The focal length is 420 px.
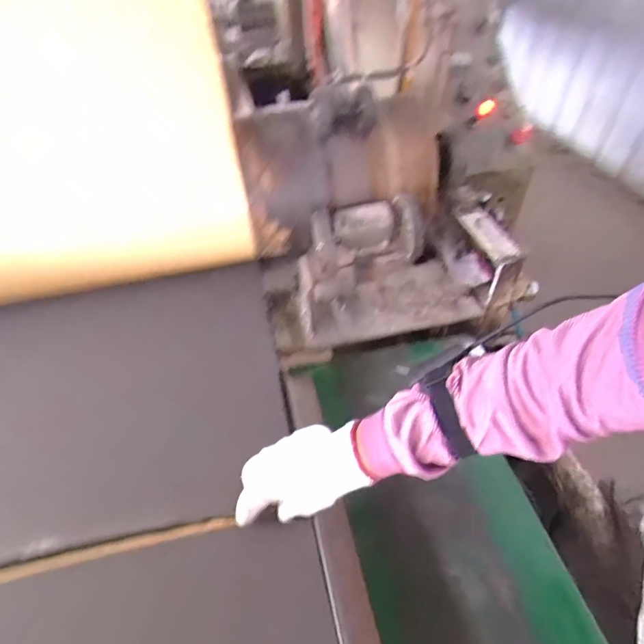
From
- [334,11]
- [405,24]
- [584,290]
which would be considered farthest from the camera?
[584,290]

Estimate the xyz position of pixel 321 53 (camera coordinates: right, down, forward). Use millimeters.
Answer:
(-1, -992, 1568)

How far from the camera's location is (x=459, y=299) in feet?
2.394

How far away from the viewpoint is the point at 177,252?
0.665 m

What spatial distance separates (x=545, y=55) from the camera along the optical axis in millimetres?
1913

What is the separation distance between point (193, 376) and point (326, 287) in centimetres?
26.8

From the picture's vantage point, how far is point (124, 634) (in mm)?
591

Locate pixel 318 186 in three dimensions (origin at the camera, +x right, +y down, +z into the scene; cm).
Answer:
(-0.6, -21.3, 67.1)

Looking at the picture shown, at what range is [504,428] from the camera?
35.6 cm

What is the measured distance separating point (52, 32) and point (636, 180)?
261.0cm

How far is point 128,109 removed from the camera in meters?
0.511

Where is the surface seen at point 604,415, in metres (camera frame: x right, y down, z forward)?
(0.199, 0.066, 0.299)

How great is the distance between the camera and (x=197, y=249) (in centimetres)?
66.7

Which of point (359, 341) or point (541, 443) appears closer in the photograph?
point (541, 443)

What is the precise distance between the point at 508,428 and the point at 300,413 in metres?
0.302

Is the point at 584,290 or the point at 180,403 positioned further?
the point at 584,290

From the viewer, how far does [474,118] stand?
3.224 ft

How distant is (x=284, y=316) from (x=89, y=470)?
383mm

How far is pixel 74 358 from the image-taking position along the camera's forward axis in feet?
2.139

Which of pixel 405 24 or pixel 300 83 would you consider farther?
pixel 300 83

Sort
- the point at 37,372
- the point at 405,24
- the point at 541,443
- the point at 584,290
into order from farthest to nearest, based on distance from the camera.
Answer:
1. the point at 584,290
2. the point at 405,24
3. the point at 37,372
4. the point at 541,443

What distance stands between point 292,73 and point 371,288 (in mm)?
1632

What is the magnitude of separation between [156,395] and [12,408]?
201mm
